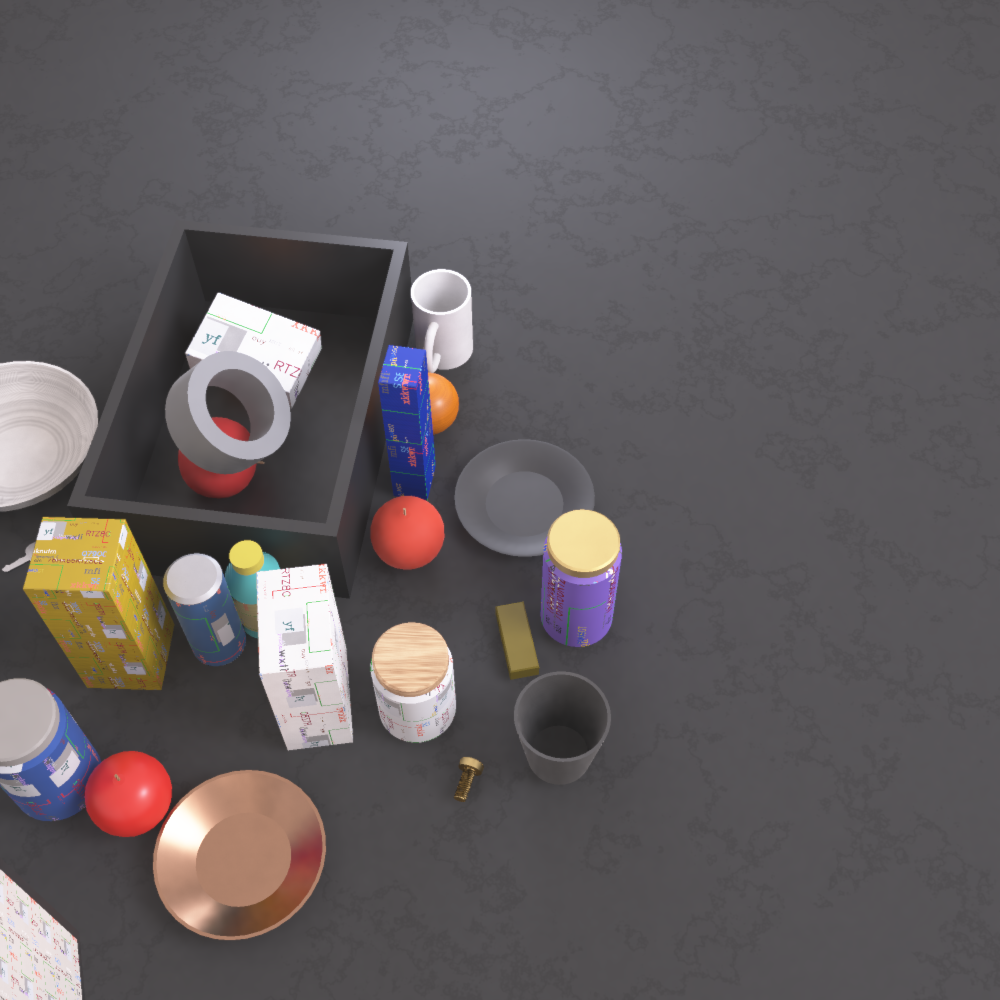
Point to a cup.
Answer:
(561, 725)

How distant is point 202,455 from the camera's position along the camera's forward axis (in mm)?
1250

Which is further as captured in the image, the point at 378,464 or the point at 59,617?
the point at 378,464

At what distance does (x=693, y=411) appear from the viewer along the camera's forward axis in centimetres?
142.0

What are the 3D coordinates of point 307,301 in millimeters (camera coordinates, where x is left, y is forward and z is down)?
(223, 1484, -230)

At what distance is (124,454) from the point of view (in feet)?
4.29

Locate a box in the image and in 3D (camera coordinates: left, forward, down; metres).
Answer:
[303, 656], at (0.165, 1.074, 0.131)

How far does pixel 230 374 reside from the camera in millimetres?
1284

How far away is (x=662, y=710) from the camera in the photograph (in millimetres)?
1225

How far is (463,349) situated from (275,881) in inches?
24.10

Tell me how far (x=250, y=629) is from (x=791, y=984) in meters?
0.59

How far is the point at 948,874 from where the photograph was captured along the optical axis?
1138 millimetres

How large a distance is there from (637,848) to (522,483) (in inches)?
15.95

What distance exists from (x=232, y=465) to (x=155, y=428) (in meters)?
0.17

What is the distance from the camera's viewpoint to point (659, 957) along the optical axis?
110.0cm

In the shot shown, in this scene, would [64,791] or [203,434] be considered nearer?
[64,791]

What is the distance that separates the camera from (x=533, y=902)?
1.13m

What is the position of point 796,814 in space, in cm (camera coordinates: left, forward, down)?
(-27.0, 116.8, 28.7)

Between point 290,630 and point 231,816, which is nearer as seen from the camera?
point 290,630
